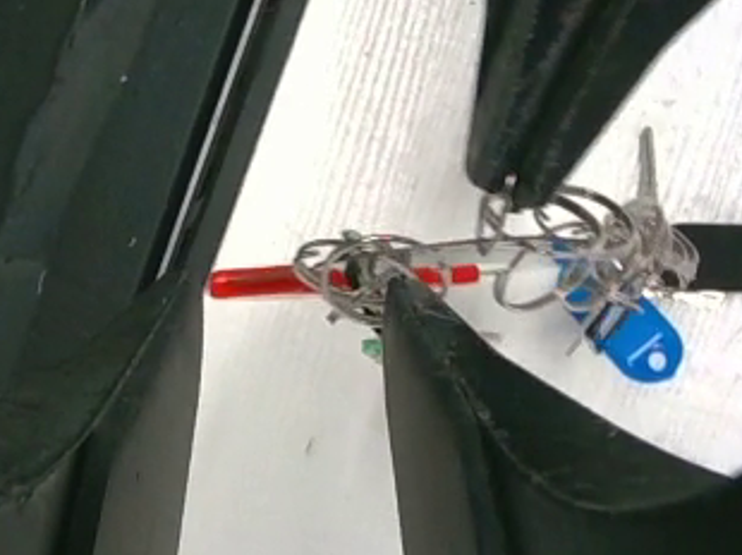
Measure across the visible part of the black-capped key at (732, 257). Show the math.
Physical size ~ 2.2 cm
Edge pixels: (732, 223), (732, 293)
Apparent size = 293 - 223 = 70 px
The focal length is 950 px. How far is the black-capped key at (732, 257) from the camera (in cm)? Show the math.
Distance = focal length * physical size / apparent size = 950 * 2.2 / 70 = 29.9 cm
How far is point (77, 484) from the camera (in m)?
0.072
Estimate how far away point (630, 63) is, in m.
0.122
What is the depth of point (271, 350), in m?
0.341
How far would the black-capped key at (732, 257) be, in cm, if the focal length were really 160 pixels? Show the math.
Distance = focal length * physical size / apparent size = 160 * 2.2 / 70 = 5.0 cm
